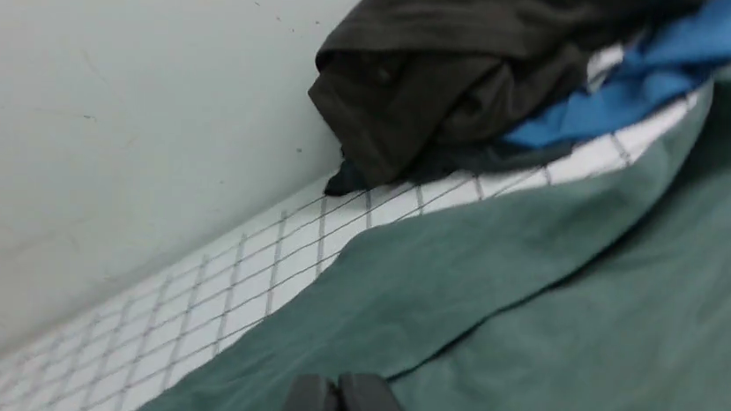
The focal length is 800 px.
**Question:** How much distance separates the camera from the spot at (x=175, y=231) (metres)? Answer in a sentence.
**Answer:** The spot at (x=175, y=231) lies at roughly 0.845 m from the camera.

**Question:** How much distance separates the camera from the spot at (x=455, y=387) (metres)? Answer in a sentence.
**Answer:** From the lens, the spot at (x=455, y=387) is about 0.456 m away.

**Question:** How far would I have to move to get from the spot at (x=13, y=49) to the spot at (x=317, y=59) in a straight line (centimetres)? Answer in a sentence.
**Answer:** A straight line from the spot at (x=13, y=49) to the spot at (x=317, y=59) would be 29.5 cm long.

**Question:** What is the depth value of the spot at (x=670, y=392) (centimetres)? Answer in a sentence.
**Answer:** The distance from the camera to the spot at (x=670, y=392) is 38.1 cm.

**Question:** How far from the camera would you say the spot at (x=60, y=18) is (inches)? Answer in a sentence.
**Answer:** The range from the camera to the spot at (x=60, y=18) is 28.7 in.

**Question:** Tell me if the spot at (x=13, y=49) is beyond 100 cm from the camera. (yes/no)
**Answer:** no

